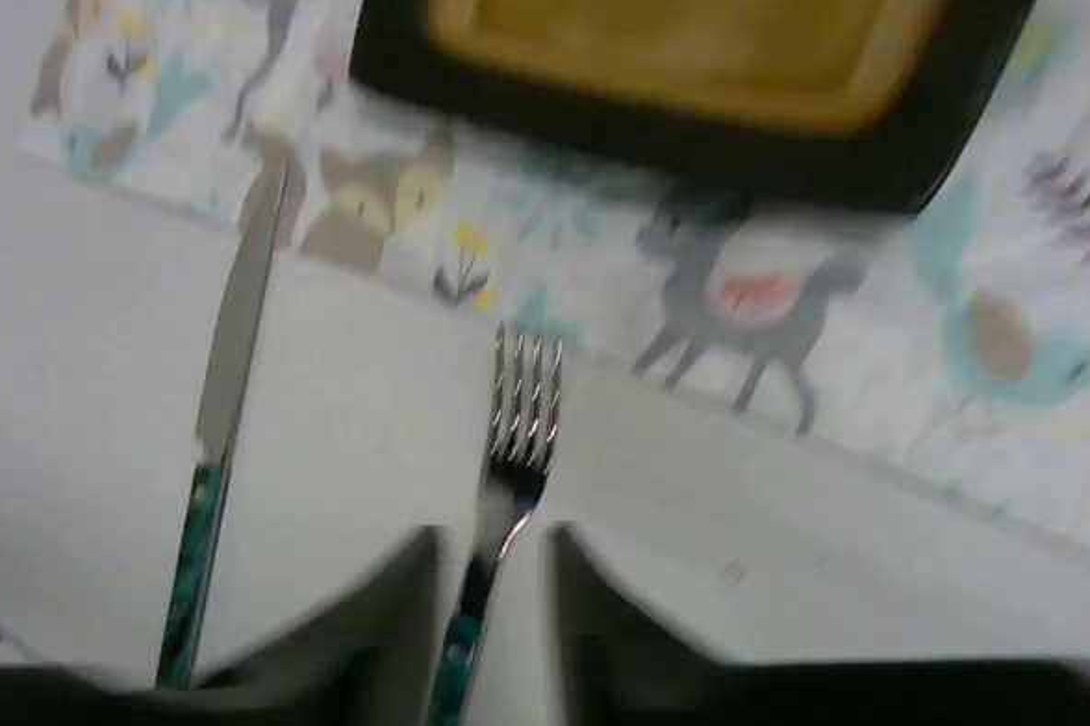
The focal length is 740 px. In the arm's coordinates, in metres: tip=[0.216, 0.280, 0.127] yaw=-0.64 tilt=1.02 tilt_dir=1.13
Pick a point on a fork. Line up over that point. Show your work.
Fork: at (521, 412)
Where the gripper would land: (597, 533)
Offset right in the image ≈ -0.025 m
Offset up in the image ≈ 0.041 m
Image right, in the arm's axes = (cos(yaw), sin(yaw)) = (cos(-0.64), sin(-0.64)) = (0.802, -0.597)
Image up, in the arm's axes = (-sin(yaw), cos(yaw)) = (0.597, 0.802)
Move = offset right × image right + offset up × image up = -0.025 × (0.802, -0.597) + 0.041 × (0.597, 0.802) = (0.004, 0.048) m
Goal = tip + move = (0.216, 0.280) + (0.004, 0.048) = (0.220, 0.328) m
Distance to move = √(0.004² + 0.048²) = 0.048 m
Lined up already (within 0.02 m)? 0.048 ≥ 0.02, so no
